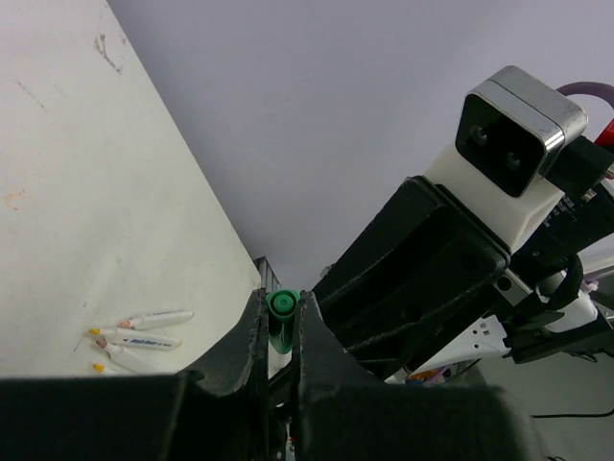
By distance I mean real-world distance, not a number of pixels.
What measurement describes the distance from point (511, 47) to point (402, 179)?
0.268m

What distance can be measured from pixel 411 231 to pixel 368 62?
19.66 inches

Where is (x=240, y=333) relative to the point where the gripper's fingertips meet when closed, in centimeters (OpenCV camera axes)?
(-1.1, 0.2, -5.0)

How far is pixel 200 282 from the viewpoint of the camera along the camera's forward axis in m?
0.472

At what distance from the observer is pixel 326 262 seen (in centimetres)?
78.9

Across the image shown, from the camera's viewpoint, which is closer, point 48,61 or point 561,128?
point 561,128

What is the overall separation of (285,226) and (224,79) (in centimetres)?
28.5

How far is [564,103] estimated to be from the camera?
143mm

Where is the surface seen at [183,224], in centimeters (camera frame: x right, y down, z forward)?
(-16.8, -1.2, 48.4)

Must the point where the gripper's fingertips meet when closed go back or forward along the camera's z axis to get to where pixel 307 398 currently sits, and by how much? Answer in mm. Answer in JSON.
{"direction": "back", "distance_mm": 116}

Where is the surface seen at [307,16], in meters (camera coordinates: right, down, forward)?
(-0.008, -0.322, 0.552)

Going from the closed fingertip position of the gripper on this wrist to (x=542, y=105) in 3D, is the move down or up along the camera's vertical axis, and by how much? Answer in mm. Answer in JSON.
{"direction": "up", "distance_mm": 74}

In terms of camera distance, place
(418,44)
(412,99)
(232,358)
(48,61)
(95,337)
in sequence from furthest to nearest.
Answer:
(412,99), (418,44), (48,61), (95,337), (232,358)

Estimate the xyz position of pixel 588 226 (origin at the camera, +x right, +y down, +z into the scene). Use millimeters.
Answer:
(154, -4, 206)

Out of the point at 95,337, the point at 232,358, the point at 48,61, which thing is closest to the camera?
the point at 232,358

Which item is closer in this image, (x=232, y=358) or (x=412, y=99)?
(x=232, y=358)

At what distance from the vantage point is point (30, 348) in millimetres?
225

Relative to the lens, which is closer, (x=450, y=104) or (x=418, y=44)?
(x=418, y=44)

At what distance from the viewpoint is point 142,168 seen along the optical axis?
0.429 m

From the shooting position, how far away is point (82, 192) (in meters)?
0.316

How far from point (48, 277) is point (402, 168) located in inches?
22.63

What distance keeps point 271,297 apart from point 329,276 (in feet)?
0.182

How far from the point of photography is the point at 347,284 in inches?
6.93

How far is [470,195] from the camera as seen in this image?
17.6 centimetres

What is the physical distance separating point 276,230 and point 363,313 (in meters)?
0.573

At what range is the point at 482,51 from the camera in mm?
587

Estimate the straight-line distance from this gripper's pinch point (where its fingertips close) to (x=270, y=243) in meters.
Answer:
0.607
